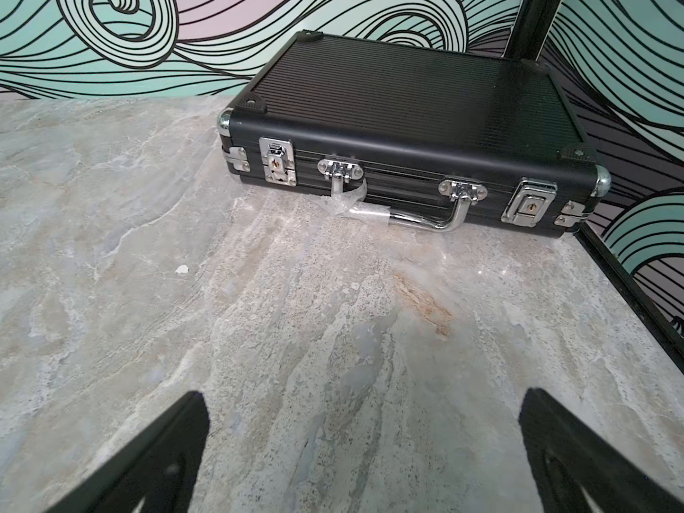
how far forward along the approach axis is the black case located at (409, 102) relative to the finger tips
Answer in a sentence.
Along the gripper's pointing direction, the black case lies ahead of the fingertips by 23.7 cm.
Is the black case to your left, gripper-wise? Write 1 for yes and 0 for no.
0
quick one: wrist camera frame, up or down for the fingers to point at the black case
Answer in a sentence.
To point straight at the black case, the robot's hand shifts in its camera picture up.
